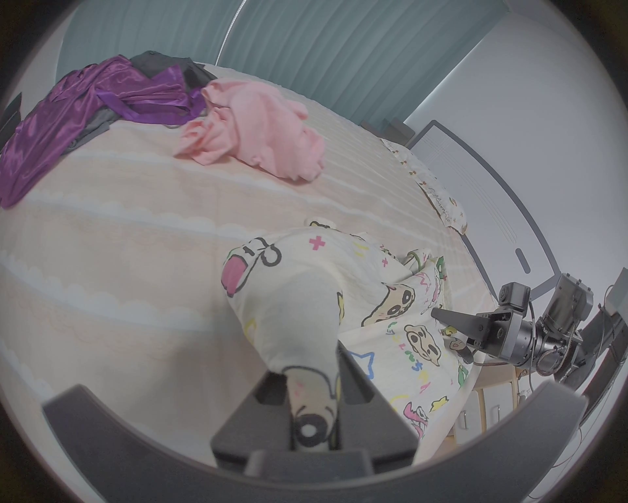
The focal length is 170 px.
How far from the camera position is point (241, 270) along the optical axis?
0.106 meters

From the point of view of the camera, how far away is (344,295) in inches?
4.50

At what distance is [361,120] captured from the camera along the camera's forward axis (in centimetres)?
132.6

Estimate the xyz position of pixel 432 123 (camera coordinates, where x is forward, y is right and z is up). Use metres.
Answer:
(1.020, 1.001, 1.072)

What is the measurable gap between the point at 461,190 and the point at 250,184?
132.6 cm

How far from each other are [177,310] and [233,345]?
4.3 cm

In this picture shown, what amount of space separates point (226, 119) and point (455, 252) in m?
0.766

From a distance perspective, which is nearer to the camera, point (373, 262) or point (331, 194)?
point (373, 262)

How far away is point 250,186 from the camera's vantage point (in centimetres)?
18.0

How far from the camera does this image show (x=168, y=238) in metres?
0.108

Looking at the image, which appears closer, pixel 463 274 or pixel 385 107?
pixel 463 274

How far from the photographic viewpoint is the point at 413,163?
85.4 centimetres

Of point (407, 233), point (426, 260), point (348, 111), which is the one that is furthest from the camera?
point (348, 111)

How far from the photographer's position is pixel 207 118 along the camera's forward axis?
150 millimetres

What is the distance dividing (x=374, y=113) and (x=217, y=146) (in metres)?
1.777

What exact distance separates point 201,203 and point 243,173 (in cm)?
7.1

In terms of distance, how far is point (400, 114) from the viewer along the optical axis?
49.82 inches

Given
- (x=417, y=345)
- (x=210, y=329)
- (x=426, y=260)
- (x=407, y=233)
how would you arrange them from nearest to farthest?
(x=210, y=329), (x=417, y=345), (x=426, y=260), (x=407, y=233)

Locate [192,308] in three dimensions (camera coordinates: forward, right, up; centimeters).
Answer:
(9.5, -8.0, -3.8)

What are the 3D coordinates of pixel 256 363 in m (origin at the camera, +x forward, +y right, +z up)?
(0.097, -0.037, -0.074)

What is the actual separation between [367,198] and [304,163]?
0.167 metres

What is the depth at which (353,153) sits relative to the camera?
0.461 meters

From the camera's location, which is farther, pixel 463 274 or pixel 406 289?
pixel 463 274
